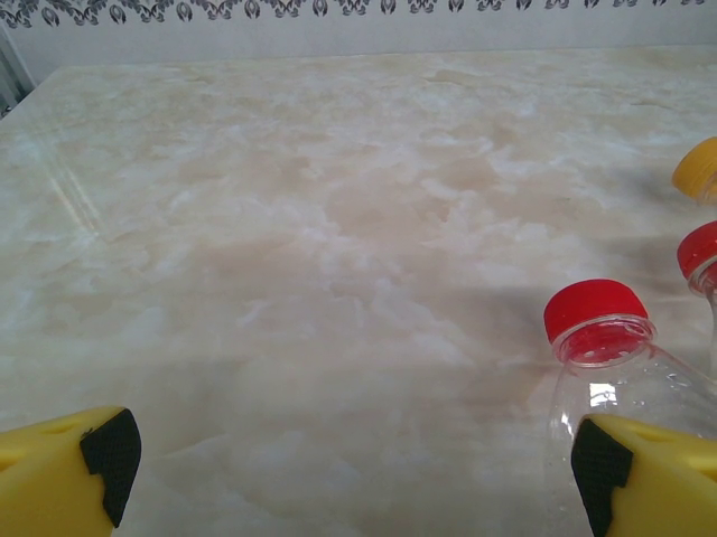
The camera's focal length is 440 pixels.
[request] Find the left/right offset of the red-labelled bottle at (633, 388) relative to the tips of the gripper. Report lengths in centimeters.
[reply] right 10.9
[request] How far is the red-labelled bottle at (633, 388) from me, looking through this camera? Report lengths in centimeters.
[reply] 17.1
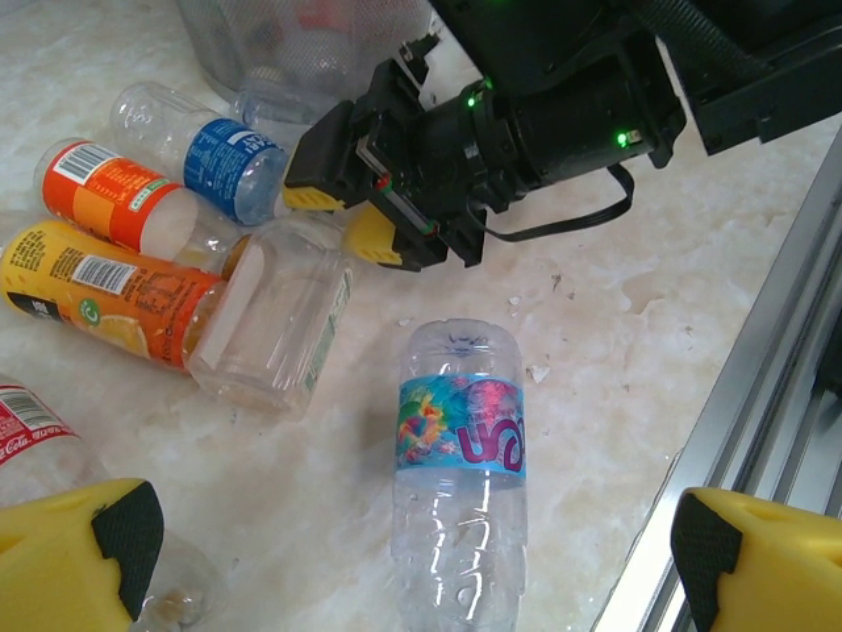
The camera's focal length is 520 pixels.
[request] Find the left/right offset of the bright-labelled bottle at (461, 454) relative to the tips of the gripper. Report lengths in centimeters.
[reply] right 2.2
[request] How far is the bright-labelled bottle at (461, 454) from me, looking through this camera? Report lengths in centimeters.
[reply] 24.7
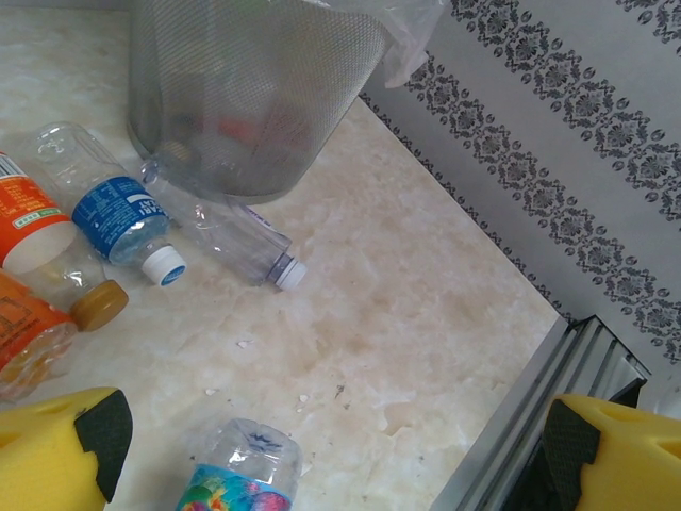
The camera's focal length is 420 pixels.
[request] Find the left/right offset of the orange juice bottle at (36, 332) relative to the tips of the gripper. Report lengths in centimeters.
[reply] left 18.4
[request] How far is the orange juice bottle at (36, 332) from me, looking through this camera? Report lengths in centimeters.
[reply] 25.4
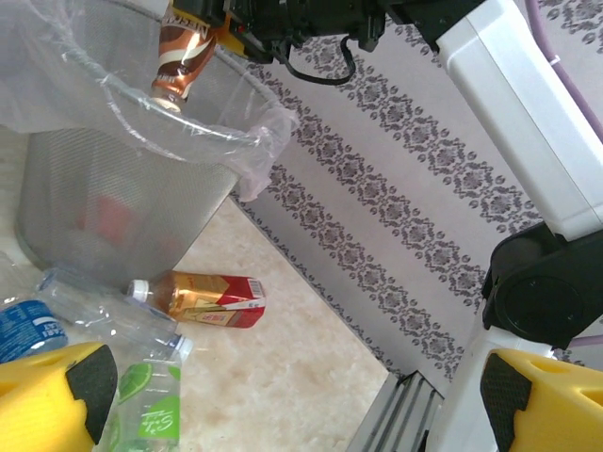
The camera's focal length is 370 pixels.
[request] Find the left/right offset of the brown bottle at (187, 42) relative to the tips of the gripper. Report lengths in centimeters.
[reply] left 11.2
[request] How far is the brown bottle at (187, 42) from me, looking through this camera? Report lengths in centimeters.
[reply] 36.8
